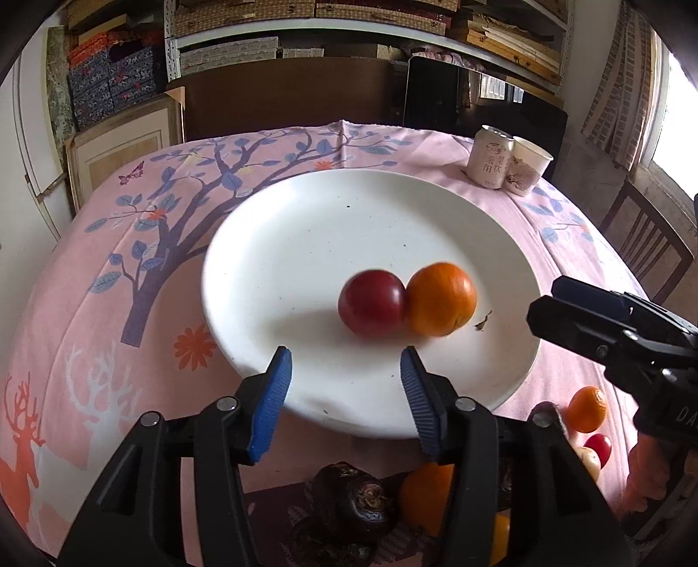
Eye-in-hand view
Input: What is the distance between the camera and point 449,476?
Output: Looks like 8.9 cm.
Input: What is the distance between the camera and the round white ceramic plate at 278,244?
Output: Looks like 21.8 cm.
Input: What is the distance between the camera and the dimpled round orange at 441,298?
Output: Looks like 14.2 cm.
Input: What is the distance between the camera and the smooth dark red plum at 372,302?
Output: Looks like 14.2 cm.
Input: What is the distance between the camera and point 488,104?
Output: Looks like 168.0 cm.
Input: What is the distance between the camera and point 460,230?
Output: Looks like 24.1 cm.
